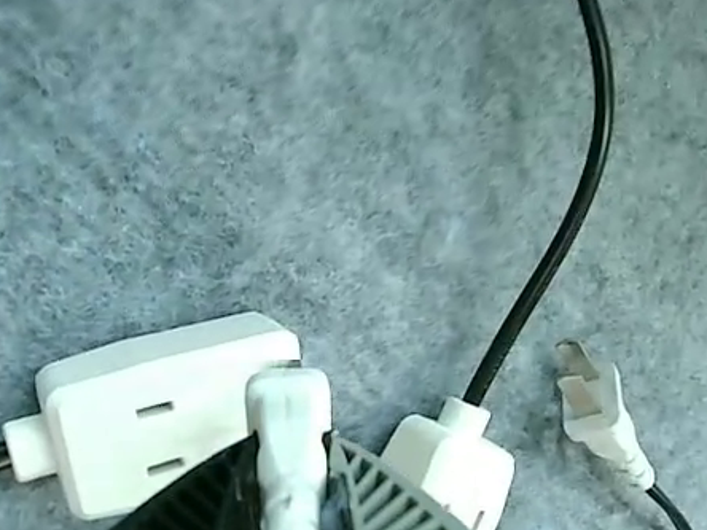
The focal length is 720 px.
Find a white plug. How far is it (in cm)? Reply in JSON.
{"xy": [594, 416], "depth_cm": 21.0}
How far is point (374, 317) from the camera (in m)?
0.183
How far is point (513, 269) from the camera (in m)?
0.199
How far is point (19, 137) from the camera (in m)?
0.144
